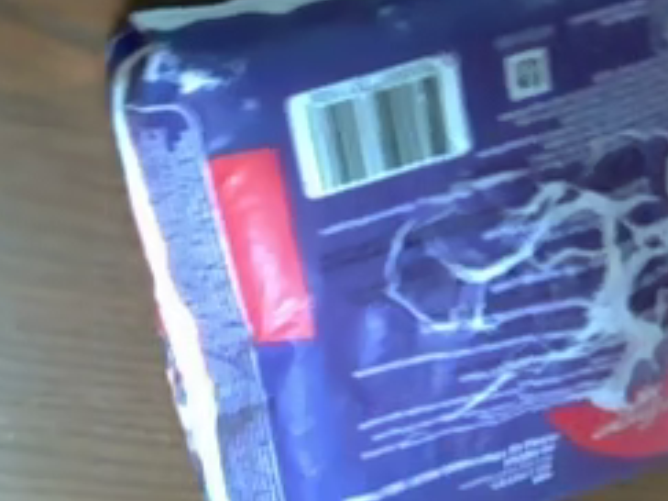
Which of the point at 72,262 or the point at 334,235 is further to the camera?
the point at 72,262

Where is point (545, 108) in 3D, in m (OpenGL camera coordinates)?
(0.039, 0.027, -0.178)

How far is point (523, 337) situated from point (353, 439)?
41 millimetres

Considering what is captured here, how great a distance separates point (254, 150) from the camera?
0.505 feet

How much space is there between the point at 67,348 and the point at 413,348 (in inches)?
3.23

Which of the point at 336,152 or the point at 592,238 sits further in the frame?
the point at 592,238

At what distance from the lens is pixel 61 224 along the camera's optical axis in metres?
0.195

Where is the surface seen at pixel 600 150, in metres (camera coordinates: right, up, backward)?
(0.051, 0.019, -0.187)

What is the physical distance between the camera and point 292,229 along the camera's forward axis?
159 millimetres

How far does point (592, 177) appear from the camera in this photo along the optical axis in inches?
7.39

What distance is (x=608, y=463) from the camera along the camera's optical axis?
215 mm

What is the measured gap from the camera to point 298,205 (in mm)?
159

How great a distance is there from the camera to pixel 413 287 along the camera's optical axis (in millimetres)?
174

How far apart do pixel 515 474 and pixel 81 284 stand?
0.345 feet

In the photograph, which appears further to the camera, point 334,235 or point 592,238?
point 592,238

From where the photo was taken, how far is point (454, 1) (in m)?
0.166

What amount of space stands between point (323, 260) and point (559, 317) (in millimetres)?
58

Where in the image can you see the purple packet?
[457, 218]
